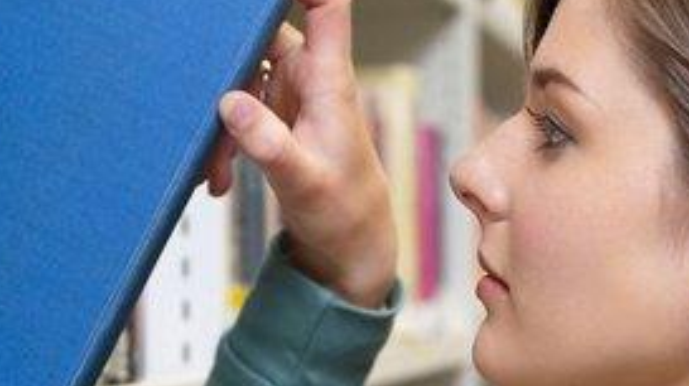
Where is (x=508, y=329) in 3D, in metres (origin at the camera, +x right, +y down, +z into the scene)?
(0.09, 0.08, 1.11)

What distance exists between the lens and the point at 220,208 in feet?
4.40

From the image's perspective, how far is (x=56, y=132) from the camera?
959 mm

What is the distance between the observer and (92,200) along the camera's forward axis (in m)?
0.95

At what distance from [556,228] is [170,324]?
36 centimetres

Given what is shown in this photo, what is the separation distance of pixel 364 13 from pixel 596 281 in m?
1.28

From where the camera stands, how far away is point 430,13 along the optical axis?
233 cm

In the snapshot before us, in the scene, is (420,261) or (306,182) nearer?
(306,182)

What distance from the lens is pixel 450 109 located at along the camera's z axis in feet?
7.84

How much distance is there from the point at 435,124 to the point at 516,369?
1289 millimetres

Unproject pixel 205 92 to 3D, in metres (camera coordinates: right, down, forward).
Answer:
(-0.07, -0.05, 0.96)

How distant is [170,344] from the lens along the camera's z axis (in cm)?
134

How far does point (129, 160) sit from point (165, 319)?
397 mm

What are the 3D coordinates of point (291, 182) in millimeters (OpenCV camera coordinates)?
(-32, -6, 1162)

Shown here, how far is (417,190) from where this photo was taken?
223cm

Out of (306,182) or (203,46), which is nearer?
(203,46)

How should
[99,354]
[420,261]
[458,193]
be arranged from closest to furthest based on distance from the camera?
1. [99,354]
2. [458,193]
3. [420,261]

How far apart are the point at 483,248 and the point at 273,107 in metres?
0.17

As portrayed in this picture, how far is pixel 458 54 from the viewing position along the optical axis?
2351mm

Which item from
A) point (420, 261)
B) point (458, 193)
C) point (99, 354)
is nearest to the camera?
point (99, 354)

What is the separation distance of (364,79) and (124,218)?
1.29 metres

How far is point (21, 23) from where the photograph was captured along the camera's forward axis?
3.17 ft

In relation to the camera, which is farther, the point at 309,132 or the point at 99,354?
the point at 309,132
